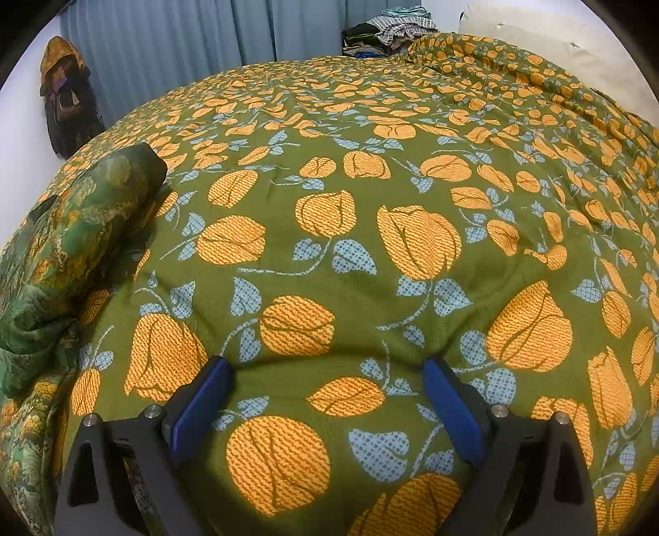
Say which is more distant from the camera: point <293, 132> or point <207, 187>.
Answer:
point <293, 132>
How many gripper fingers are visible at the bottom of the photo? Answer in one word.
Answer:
Two
Find the depth of point <456, 400>. Use inches.
Answer:
2.7
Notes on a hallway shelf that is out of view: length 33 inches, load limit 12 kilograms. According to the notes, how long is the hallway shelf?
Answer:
The hallway shelf is 33 inches long.
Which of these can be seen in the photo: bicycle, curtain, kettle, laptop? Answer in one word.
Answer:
Curtain
I want to know how far point <164, 167> is from the camera. Use inches.
Answer:
6.6
Who's closer to the camera, the spot at <371, 197> or point <255, 487>?
Answer:
point <255, 487>
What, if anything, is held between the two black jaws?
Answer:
Nothing clearly held
